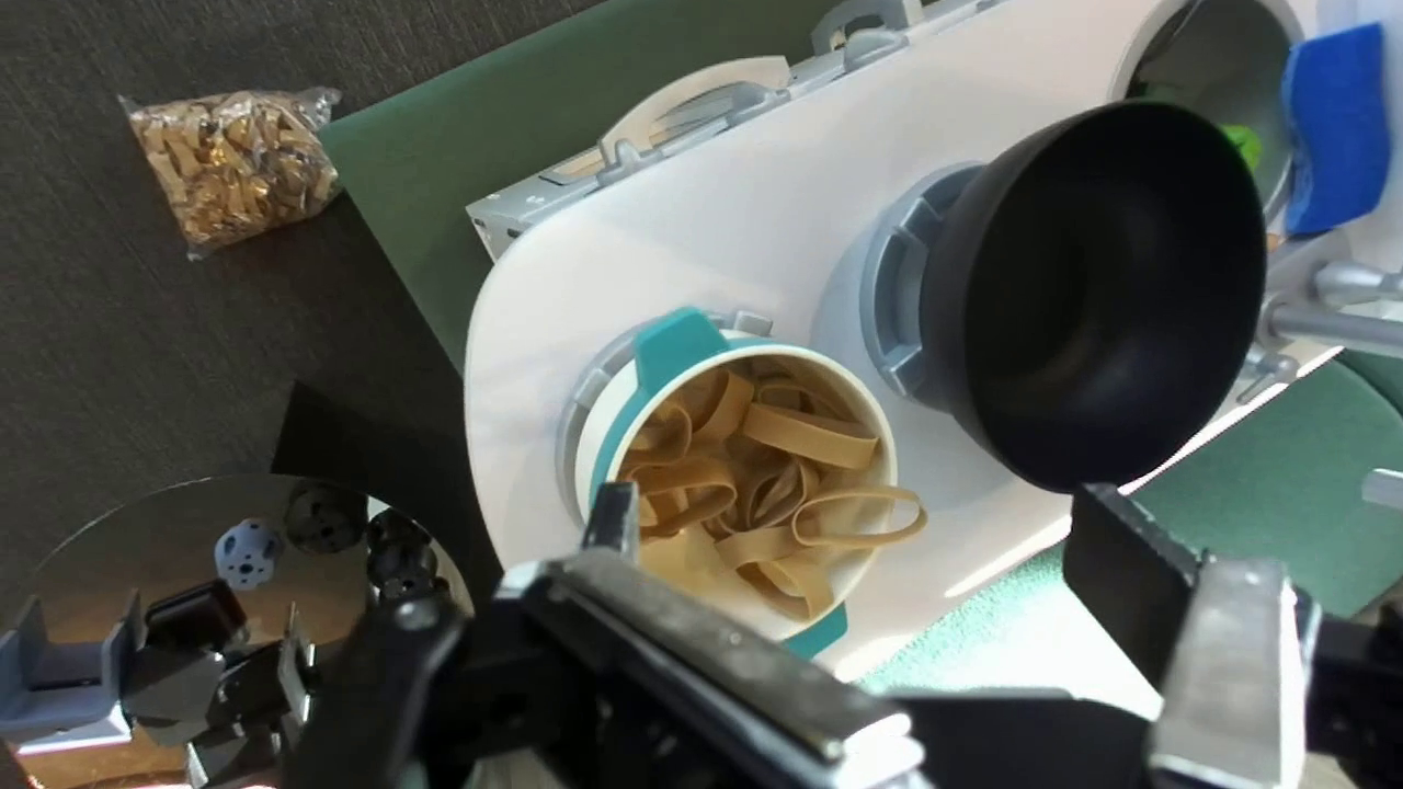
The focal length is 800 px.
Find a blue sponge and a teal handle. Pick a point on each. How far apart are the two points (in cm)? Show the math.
Blue sponge: pixel (1332, 86), depth ≈ 46.0 cm
Teal handle: pixel (674, 343), depth ≈ 28.2 cm
Gap across the image ≈ 40.2 cm
Depth gap = 46.0 - 28.2 = 17.8 cm
Distance = √(gap across the image² + depth gap²) = √(40.2² + 17.8²) = 44.0 cm
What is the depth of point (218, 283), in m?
1.030
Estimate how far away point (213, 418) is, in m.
1.077
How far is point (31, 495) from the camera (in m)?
1.028
